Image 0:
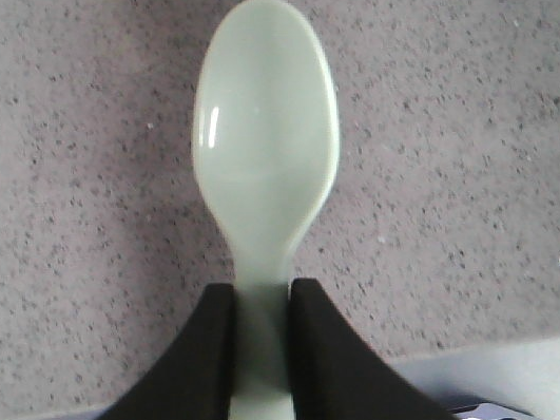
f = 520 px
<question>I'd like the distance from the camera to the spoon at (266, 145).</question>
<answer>Approximately 12.0 cm</answer>
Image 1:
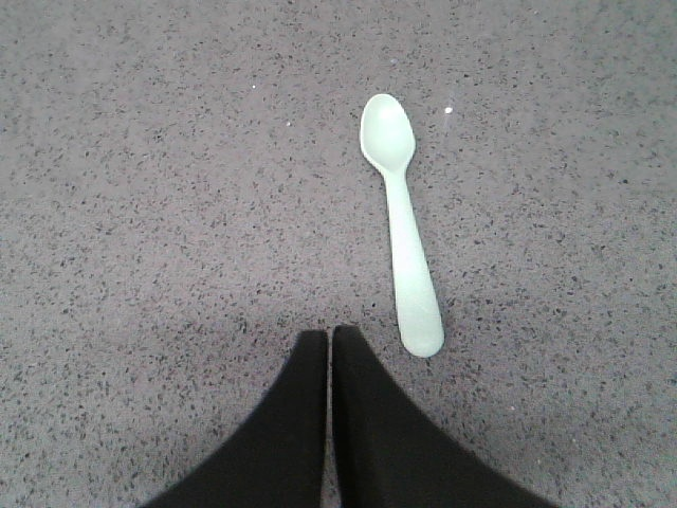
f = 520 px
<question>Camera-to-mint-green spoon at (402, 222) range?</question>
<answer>Approximately 30.2 cm</answer>
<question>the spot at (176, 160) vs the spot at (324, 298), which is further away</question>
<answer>The spot at (176, 160)</answer>
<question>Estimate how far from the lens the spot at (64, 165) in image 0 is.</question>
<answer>Approximately 27.2 cm</answer>
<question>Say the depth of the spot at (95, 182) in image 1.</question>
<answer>Approximately 33.6 cm</answer>
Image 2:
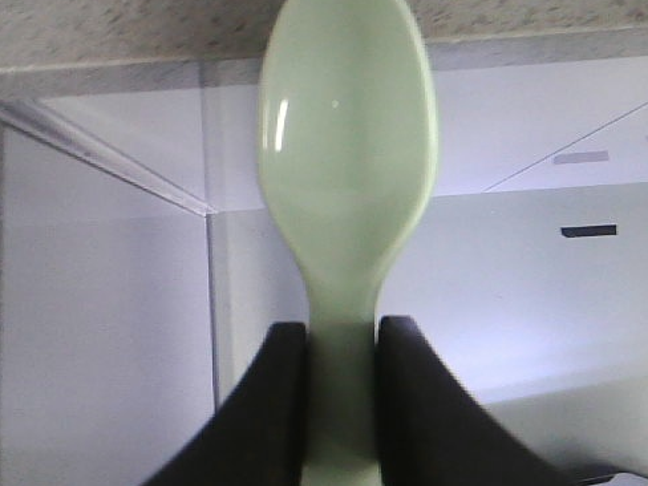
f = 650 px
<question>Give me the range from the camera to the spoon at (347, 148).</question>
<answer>Approximately 12.1 cm</answer>
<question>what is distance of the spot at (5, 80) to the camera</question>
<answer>Approximately 29.2 cm</answer>
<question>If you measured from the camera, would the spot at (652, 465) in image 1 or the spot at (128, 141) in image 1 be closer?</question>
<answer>The spot at (652, 465) in image 1</answer>
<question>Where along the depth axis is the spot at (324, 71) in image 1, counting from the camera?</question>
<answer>Approximately 37.1 cm</answer>
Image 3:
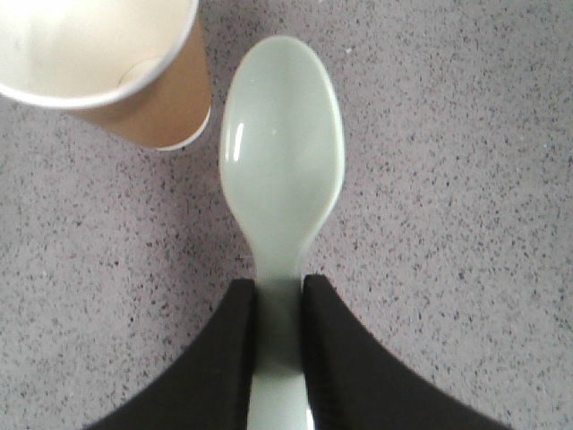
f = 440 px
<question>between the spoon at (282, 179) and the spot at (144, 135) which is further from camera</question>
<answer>The spot at (144, 135)</answer>
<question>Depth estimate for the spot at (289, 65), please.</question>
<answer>Approximately 12.8 cm</answer>
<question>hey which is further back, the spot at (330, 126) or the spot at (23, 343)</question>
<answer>The spot at (23, 343)</answer>
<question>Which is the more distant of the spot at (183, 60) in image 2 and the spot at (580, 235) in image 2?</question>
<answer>The spot at (580, 235) in image 2</answer>
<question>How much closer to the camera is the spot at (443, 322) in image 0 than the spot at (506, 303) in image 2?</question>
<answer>90.8 cm</answer>
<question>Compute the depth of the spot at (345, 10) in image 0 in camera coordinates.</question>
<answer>Approximately 28.9 cm</answer>
